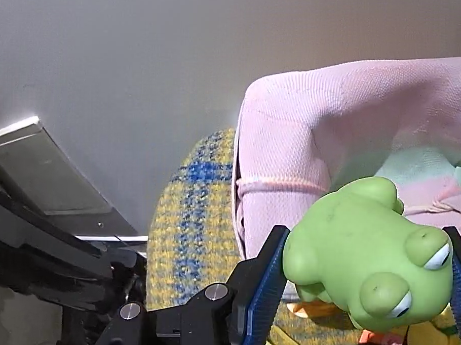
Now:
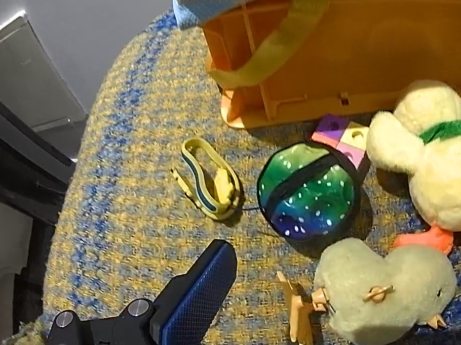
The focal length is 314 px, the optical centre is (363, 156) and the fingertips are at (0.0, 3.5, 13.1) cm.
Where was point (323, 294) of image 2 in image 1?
out of view
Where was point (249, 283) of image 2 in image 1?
out of view
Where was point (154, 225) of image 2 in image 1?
out of view
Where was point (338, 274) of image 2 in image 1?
out of view
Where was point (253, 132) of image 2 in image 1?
[315, 320]
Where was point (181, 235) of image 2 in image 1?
out of view
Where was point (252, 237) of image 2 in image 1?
out of view
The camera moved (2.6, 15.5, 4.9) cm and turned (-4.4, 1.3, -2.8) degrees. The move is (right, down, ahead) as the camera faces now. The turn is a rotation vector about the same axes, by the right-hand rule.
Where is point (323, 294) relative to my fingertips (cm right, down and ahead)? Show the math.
Match in image 1: out of view, so can't triangulate
Depth by eye ≈ 15.7 cm
Right of the camera ≈ -2.2 cm
Down from the camera ≈ 7.4 cm
From the fingertips = (right, down, depth) - fingertips = (-2.2, 7.4, 15.7) - (0.0, 3.5, 13.1) = (-2.2, 3.9, 2.6) cm
Would the fingertips close on that exact spot? no
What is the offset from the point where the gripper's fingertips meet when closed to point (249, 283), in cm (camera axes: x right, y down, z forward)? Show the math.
Match in image 1: out of view, so can't triangulate
Depth by eye ≈ 18.7 cm
Right of the camera ≈ -7.6 cm
Down from the camera ≈ 8.4 cm
From the fingertips = (right, down, depth) - fingertips = (-7.6, 8.4, 18.7) - (0.0, 3.5, 13.1) = (-7.6, 4.9, 5.6) cm
Would the fingertips close on that exact spot? no
